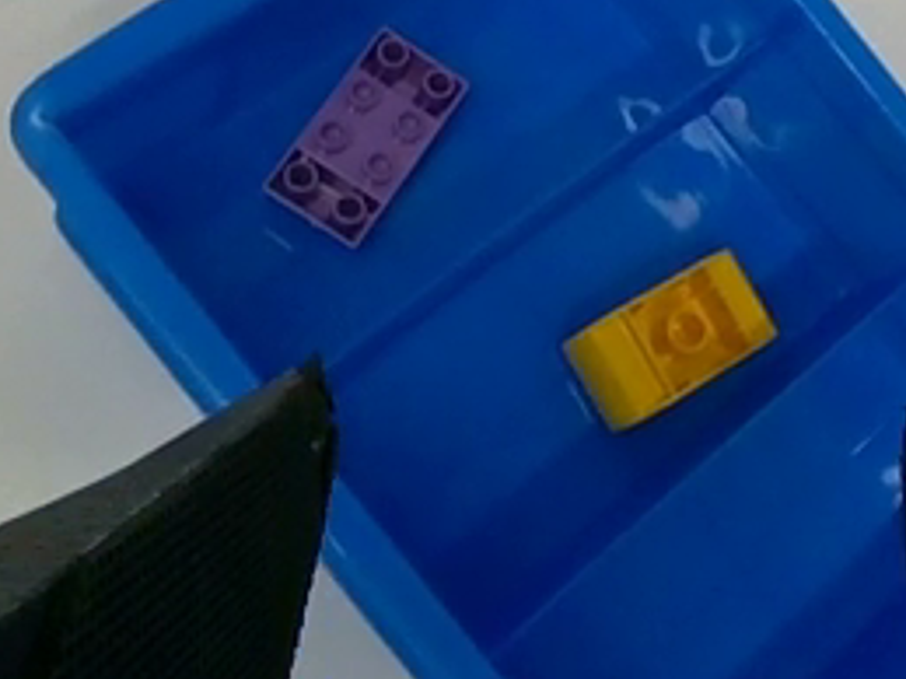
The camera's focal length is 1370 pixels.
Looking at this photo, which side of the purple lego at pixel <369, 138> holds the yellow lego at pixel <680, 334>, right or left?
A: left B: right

B

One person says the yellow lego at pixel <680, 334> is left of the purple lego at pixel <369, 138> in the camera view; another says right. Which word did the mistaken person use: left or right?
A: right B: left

B

